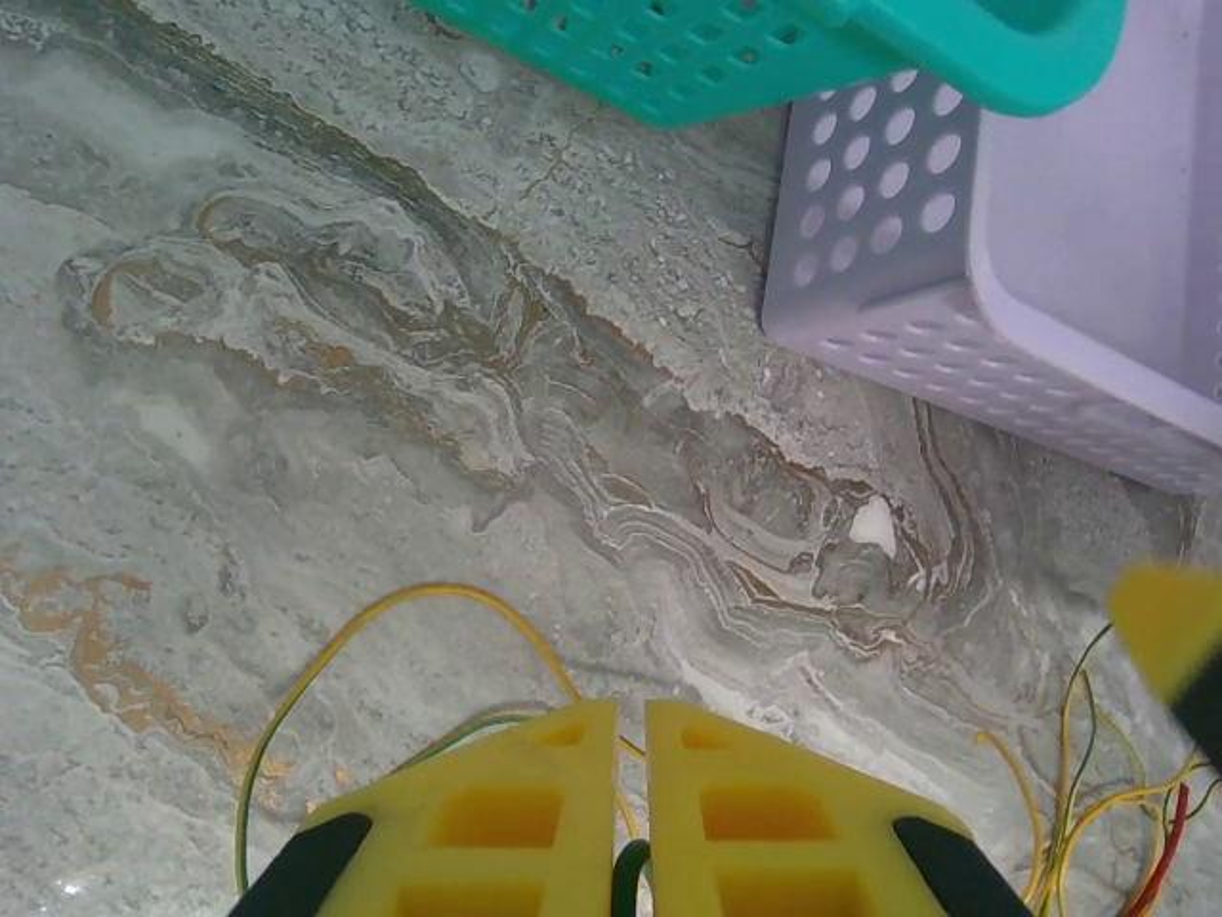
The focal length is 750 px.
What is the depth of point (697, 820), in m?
0.06
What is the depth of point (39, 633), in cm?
14.2
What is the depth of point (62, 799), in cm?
14.2
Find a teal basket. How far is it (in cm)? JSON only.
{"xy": [673, 62], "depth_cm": 16.5}
